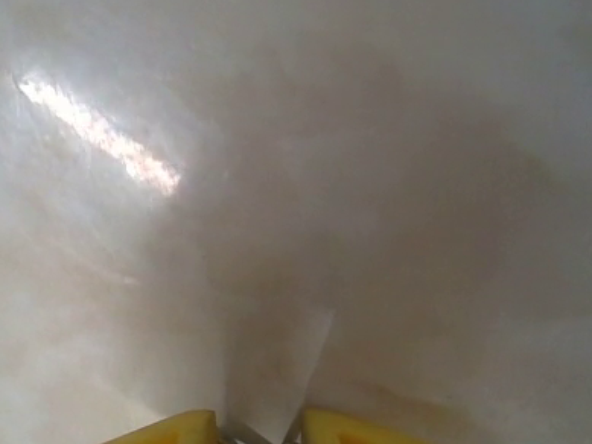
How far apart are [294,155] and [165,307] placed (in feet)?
0.102

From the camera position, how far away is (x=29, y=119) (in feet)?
0.250

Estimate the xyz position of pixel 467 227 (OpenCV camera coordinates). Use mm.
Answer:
(21, 1, 75)

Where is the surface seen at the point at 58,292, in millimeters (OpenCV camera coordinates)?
(-36, 11, 88)

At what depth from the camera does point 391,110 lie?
70 millimetres

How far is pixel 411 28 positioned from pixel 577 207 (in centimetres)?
2.9

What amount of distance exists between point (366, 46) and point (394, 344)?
1.61 inches

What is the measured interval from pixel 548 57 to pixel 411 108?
0.015 m

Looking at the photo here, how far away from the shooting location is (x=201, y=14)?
67 millimetres

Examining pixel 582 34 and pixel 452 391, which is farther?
pixel 452 391

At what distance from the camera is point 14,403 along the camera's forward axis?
101mm

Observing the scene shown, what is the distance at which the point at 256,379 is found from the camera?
9.1 cm

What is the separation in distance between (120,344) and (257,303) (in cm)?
2.4

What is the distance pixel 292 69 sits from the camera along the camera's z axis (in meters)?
0.069

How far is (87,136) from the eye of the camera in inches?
3.00

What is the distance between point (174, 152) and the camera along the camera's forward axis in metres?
0.076

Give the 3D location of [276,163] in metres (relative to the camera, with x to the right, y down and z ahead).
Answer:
(-0.003, -0.007, 0.075)

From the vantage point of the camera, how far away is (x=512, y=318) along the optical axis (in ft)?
0.263
